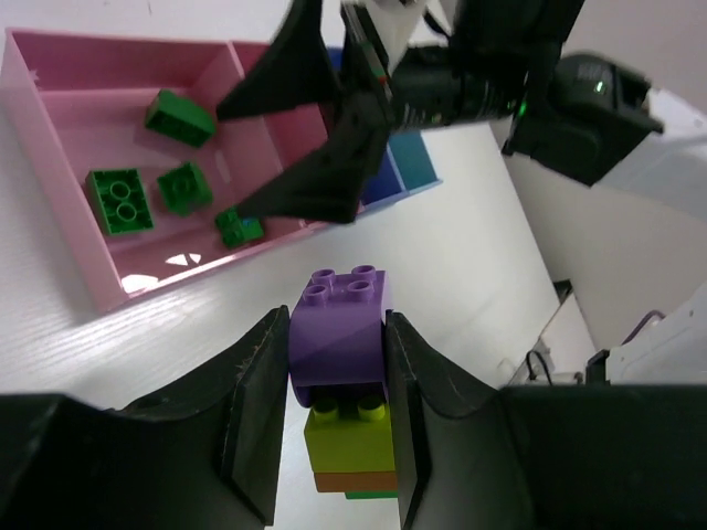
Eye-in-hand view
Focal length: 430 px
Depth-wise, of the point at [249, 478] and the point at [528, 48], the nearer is the point at [249, 478].
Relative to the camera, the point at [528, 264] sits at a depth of 788 millimetres.
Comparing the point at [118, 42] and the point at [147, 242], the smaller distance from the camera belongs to the point at [118, 42].
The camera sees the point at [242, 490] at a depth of 82 millimetres.
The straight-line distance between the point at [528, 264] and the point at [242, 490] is 782 millimetres.
